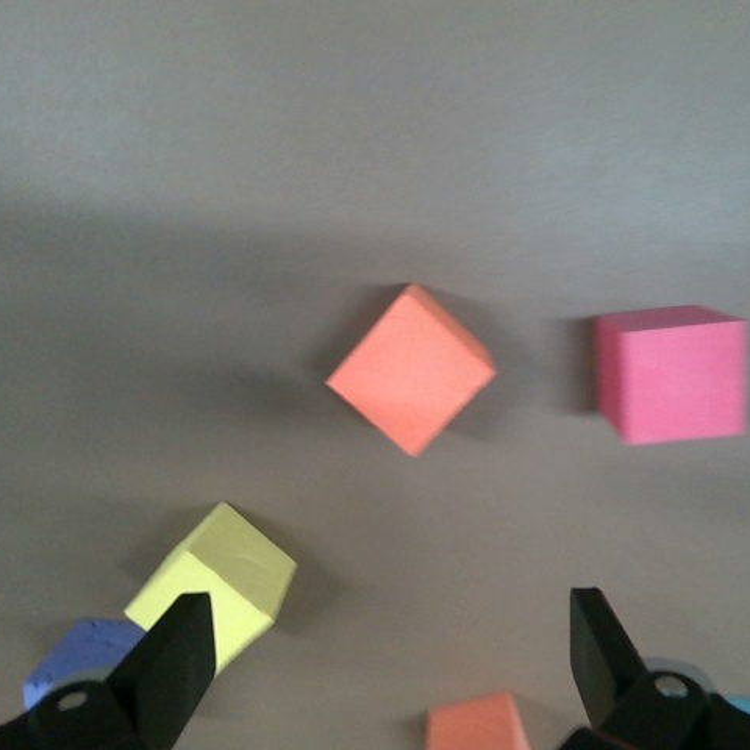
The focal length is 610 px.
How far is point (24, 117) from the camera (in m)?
0.33
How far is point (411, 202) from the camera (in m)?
0.34
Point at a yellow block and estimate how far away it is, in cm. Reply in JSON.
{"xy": [227, 561], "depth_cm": 34.8}
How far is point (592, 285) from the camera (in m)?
0.34
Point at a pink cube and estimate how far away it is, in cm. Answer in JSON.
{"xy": [671, 363], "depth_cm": 29.5}
